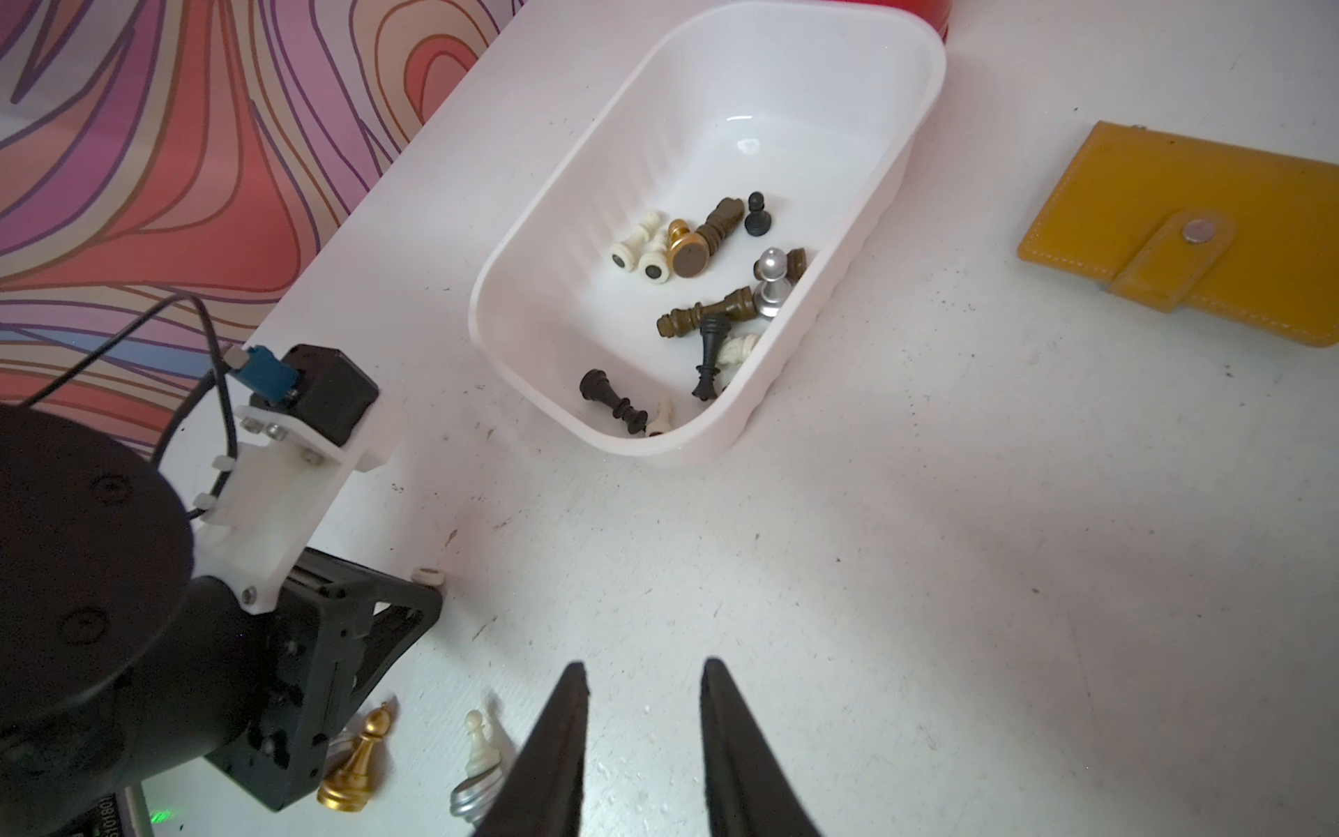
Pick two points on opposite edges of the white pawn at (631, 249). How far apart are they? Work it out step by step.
Physical size ≈ 4.1 cm
Edge pixels: (615, 264), (659, 224)
Apparent size = √((659 - 615)² + (264 - 224)²) = 59 px
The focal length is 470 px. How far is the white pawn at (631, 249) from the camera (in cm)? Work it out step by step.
Distance = focal length × physical size / apparent size = 470 × 4.1 / 59 = 32.7 cm
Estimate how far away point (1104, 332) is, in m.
0.209
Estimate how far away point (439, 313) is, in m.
0.364
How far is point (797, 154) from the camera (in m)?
0.300
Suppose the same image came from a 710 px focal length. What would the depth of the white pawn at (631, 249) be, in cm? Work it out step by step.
Distance = focal length × physical size / apparent size = 710 × 4.1 / 59 = 49.3 cm
